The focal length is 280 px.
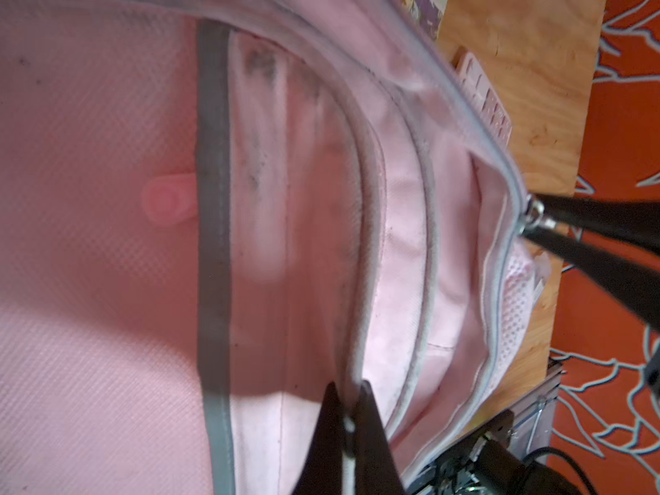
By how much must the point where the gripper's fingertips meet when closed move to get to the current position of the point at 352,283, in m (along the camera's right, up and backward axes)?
(0.003, 0.036, -0.002)

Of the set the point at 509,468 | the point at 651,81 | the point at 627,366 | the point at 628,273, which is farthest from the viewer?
the point at 627,366

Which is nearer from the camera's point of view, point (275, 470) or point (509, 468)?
point (275, 470)

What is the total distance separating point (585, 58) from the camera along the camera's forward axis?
16.71 inches

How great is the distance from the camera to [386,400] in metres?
0.12

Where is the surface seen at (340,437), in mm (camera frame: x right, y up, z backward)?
(3, -45, -71)

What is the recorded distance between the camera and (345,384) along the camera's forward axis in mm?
89

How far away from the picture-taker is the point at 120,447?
0.11 m

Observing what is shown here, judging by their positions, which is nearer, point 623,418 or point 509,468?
point 509,468

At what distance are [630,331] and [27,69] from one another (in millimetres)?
797

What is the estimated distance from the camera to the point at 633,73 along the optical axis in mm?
457

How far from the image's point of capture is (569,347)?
1.906 ft

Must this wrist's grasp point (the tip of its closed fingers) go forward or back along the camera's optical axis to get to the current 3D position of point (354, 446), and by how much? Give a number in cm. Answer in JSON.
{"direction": "back", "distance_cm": 2.3}

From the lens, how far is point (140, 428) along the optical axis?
4.41 inches

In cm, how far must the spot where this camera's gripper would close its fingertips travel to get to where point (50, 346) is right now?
10.0

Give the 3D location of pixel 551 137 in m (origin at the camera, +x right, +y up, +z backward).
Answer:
(0.353, 0.164, -0.413)

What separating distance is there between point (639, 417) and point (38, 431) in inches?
32.22

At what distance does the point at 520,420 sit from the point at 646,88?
61.4cm

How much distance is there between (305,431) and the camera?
11.6cm

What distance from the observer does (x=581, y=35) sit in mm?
406

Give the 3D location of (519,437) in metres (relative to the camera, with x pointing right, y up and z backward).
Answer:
(0.376, -0.349, -0.536)

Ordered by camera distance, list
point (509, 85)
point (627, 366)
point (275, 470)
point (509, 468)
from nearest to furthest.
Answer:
1. point (275, 470)
2. point (509, 85)
3. point (509, 468)
4. point (627, 366)

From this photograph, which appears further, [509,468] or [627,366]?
[627,366]

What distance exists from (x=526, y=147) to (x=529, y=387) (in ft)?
1.41

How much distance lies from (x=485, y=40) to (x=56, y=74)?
1.269ft

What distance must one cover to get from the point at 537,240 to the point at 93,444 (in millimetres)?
177

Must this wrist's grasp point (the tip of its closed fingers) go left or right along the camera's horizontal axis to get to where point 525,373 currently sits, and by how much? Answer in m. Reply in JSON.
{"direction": "right", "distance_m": 0.362}
